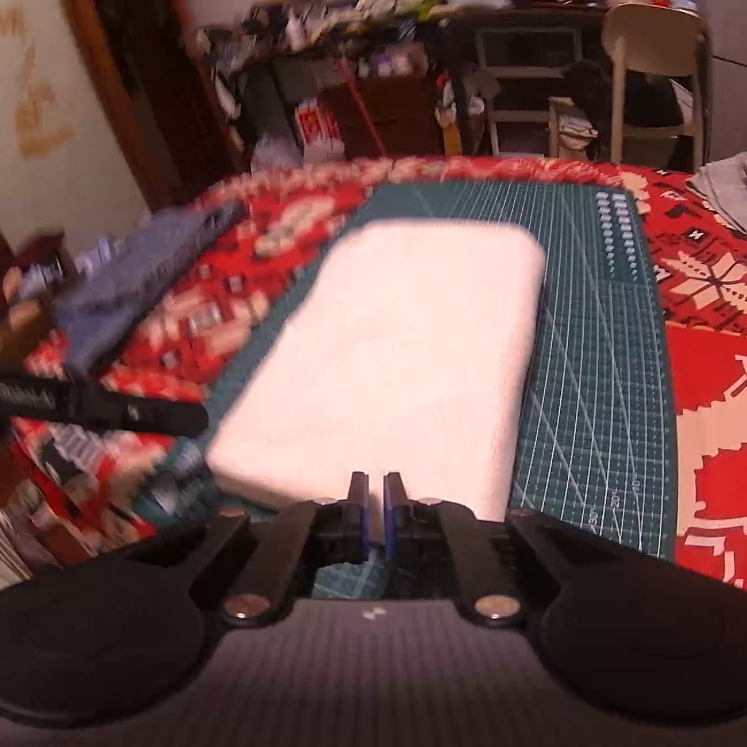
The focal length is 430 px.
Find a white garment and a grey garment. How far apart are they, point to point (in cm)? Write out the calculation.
White garment: pixel (400, 364), depth ≈ 20.5 cm
Grey garment: pixel (96, 315), depth ≈ 38.9 cm
Offset in the image plane ≈ 31.7 cm
Depth offset = 38.9 − 20.5 = 18.4 cm
Total distance = √(offset in the image plane² + depth offset²) = √(31.7² + 18.4²) = 36.7 cm
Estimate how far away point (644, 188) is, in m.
0.37
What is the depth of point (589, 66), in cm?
68.4
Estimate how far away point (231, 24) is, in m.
1.58
